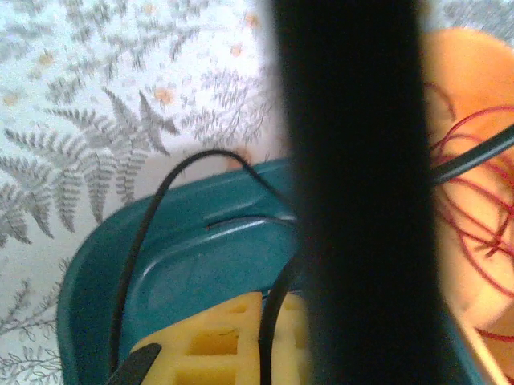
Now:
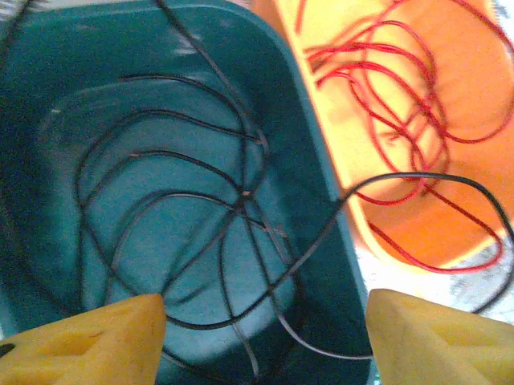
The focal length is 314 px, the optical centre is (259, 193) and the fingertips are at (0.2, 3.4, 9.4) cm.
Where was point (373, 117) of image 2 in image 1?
[463, 234]
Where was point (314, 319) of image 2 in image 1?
out of view
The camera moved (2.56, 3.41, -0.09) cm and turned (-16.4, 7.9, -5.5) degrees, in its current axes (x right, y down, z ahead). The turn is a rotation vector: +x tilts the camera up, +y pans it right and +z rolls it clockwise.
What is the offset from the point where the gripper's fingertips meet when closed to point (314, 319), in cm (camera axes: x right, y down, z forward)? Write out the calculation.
In image 1: out of view, so can't triangulate
Depth ≈ 21.8 cm
Right of the camera ≈ 3.8 cm
Down from the camera ≈ 8.9 cm
Offset = (right, down, depth) − fingertips = (3.8, 8.9, 21.8) − (0.2, 3.4, 9.4) = (3.6, 5.5, 12.4) cm
Between the fingers? no
